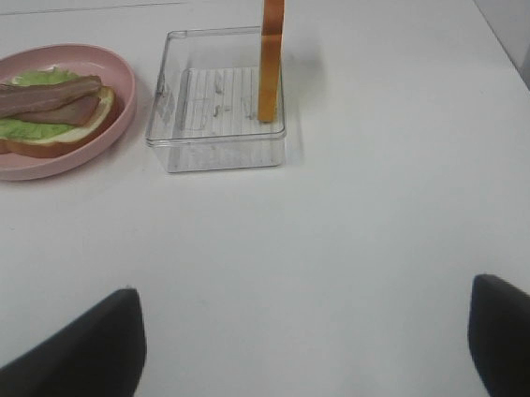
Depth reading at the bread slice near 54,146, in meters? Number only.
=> 0.472
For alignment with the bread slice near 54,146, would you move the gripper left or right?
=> left
